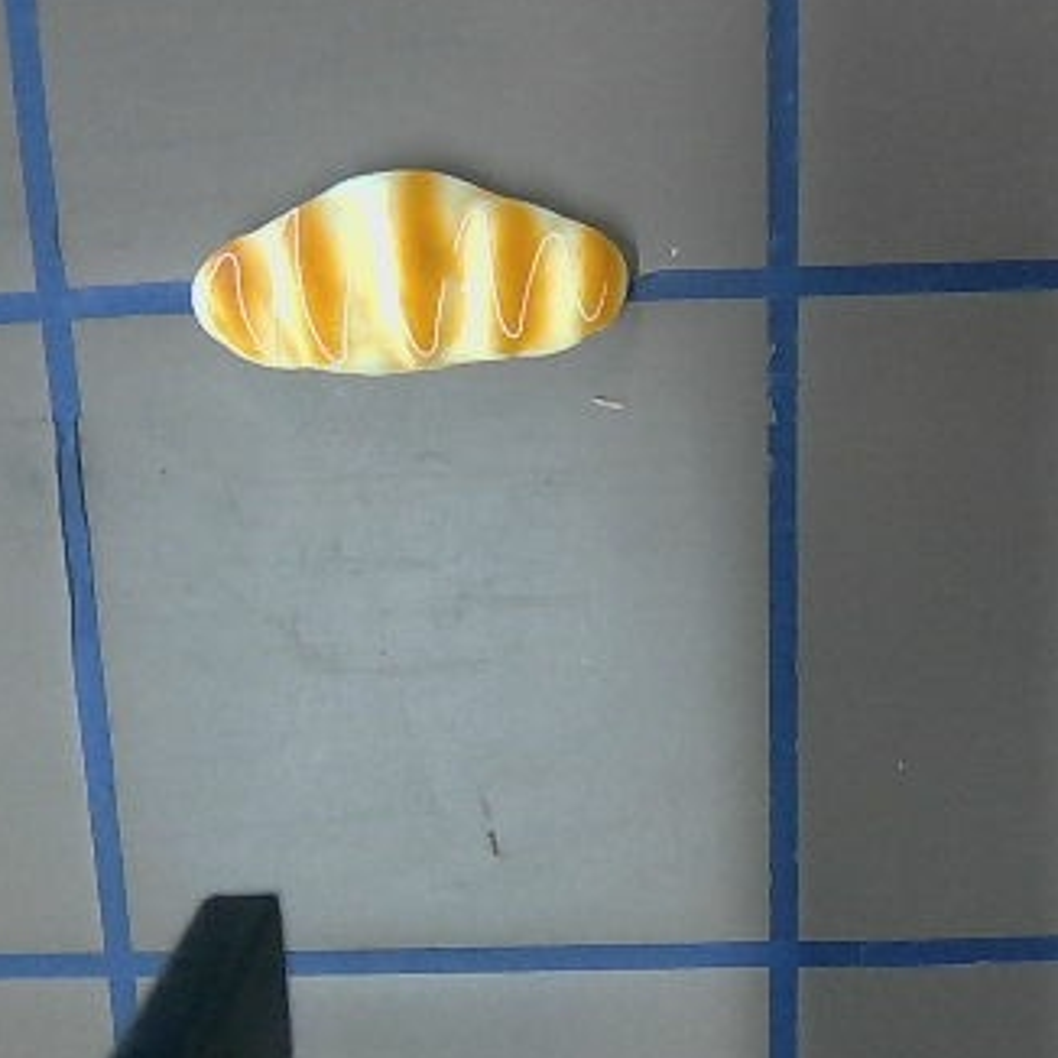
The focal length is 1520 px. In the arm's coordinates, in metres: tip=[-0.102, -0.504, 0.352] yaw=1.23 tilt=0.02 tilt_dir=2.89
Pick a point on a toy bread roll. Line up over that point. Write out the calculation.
Toy bread roll: at (417, 280)
Going straight down, the gripper lands at: (693, 459)
Offset right in the picture ≈ -0.085 m
Offset up in the picture ≈ 0.062 m
Picture right, in the arm's axes = (cos(yaw), sin(yaw)) = (cos(1.23), sin(1.23)) = (0.334, 0.942)
Picture up, in the arm's axes = (-sin(yaw), cos(yaw)) = (-0.942, 0.334)
Move = offset right × picture right + offset up × picture up = -0.085 × (0.334, 0.942) + 0.062 × (-0.942, 0.334) = (-0.087, -0.059) m
Goal = tip + move = (-0.102, -0.504) + (-0.087, -0.059) = (-0.189, -0.563) m
Length of the move = √((-0.087)² + (-0.059)²) = 0.105 m
Lined up already (within 0.02 m)? 0.105 ≥ 0.02, so no
